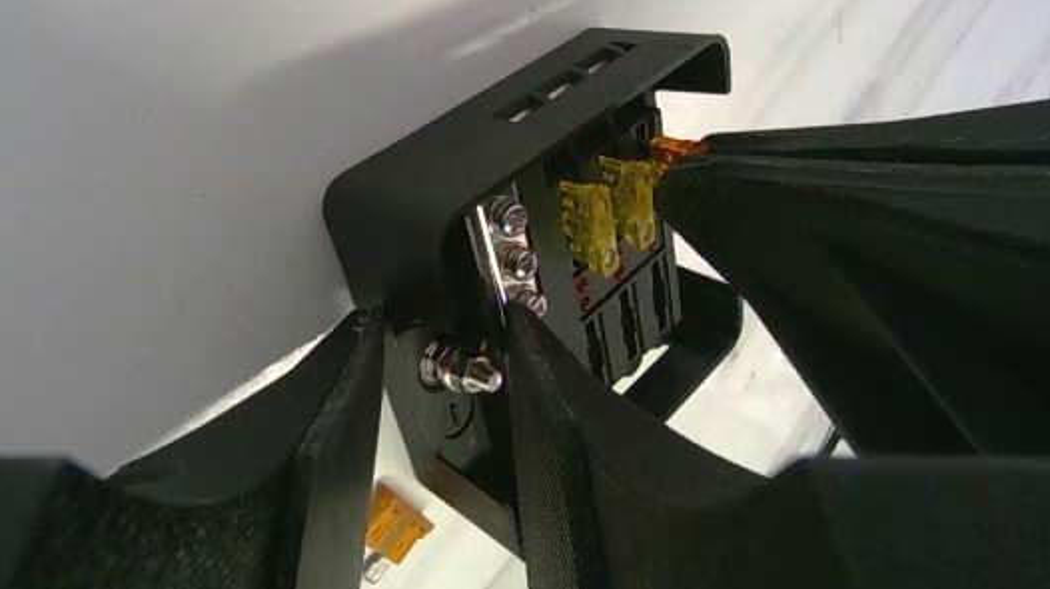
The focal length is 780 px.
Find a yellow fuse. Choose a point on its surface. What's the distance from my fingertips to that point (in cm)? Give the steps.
Where the fingertips would meet: at (412, 317), depth ≈ 15.0 cm
Yellow fuse: at (585, 200), depth ≈ 15.0 cm
Ahead = object depth - fingertip depth = 15.0 - 15.0 = 0.0 cm
Right of the fingertips ≈ 3.3 cm
Down from the fingertips ≈ -2.2 cm
Distance = √(ahead² + right² + down²) = √(0.0² + 3.3² + (-2.2)²) = 4.0 cm
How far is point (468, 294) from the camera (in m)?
0.144
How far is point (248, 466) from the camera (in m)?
0.076
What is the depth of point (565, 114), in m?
0.147
